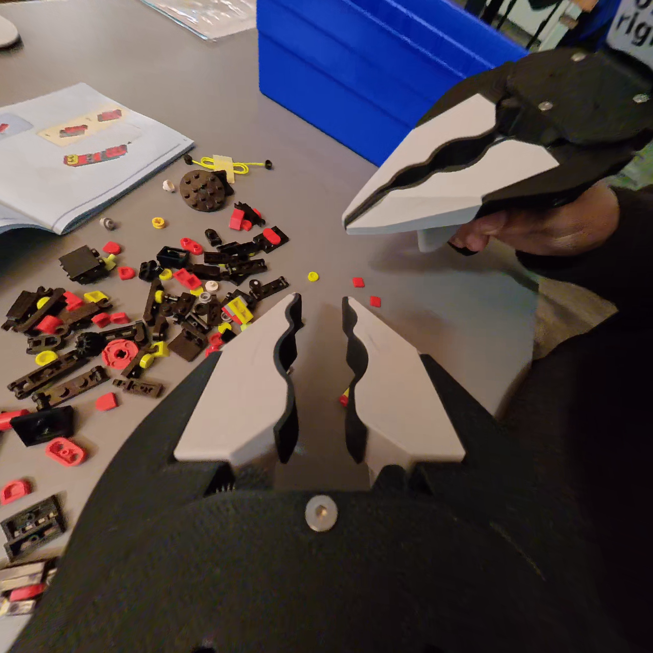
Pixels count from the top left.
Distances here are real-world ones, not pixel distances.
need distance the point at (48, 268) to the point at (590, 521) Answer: Around 330 millimeters.
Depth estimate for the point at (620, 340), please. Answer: Around 212 millimeters.
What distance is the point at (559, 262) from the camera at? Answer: Around 222 millimeters.
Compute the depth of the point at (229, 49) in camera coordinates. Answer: Around 331 millimeters.
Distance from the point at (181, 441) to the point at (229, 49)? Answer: Around 456 millimeters.
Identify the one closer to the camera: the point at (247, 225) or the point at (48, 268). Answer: The point at (48, 268).
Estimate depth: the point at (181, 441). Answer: Around 66 millimeters.
